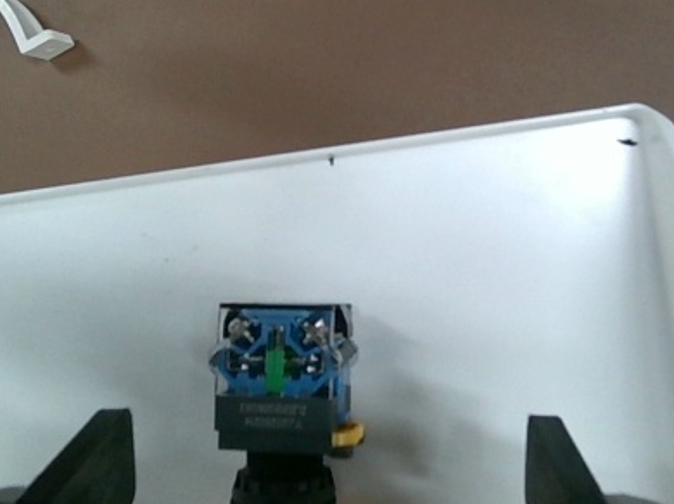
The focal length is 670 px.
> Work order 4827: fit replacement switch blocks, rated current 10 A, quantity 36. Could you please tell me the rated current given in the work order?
10 A
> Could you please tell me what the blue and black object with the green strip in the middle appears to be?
An electrical switch or contact block
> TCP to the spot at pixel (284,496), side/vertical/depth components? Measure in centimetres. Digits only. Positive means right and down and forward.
(-1.5, 2.6, 1.3)
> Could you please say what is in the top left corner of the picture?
It is part of a curved white object, which looks like plastic, on the brown surface.
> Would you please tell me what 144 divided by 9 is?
144 divided by 9 is 16.
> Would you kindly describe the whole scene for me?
A blue and black electrical component with a green strip and a small yellow tab sits in a white tray with a raised rim. The tray rests on a brown surface, with part of a white object at the far edge. Two dark gripper fingers reach in from the bottom of the picture.
